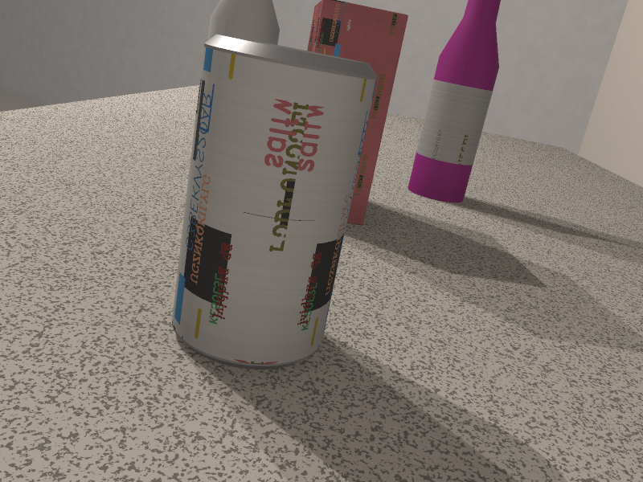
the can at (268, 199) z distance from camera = 8.1 inches
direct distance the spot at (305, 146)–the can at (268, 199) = 0.9 inches
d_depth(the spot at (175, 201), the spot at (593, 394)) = 6.4 inches
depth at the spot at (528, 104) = 107.8 inches
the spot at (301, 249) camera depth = 8.5 inches
